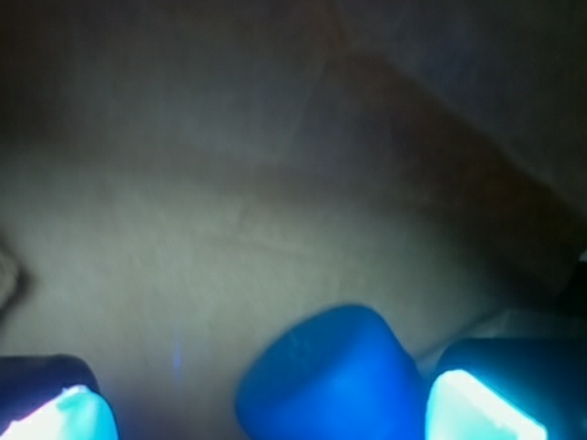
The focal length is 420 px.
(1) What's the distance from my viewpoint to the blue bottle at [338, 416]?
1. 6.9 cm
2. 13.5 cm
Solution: 1
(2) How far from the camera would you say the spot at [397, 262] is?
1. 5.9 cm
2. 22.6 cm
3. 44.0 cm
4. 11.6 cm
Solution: 4
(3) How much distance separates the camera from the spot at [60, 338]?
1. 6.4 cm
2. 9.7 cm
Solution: 2
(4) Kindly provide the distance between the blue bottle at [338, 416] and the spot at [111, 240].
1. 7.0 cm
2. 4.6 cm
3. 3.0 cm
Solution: 1
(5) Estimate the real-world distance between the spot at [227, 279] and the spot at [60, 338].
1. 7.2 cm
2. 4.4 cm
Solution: 2
